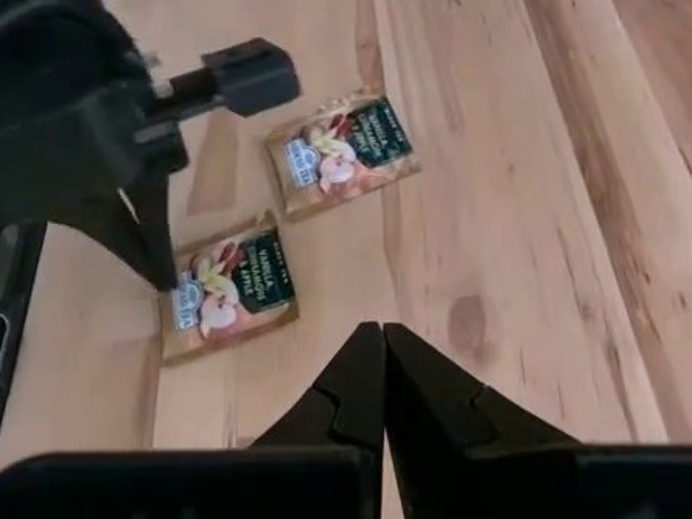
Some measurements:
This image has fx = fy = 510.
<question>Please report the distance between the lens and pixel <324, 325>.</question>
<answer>Somewhere near 9.6 inches.</answer>
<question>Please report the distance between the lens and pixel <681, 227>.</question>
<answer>Somewhere near 8.7 inches.</answer>
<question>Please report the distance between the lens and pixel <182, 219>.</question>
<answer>Somewhere near 11.6 inches.</answer>
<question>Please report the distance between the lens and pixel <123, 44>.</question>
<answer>Somewhere near 6.7 inches.</answer>
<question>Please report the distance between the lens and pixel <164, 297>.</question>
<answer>Somewhere near 10.6 inches.</answer>
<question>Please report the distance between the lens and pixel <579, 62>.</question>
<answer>Somewhere near 10.6 inches.</answer>
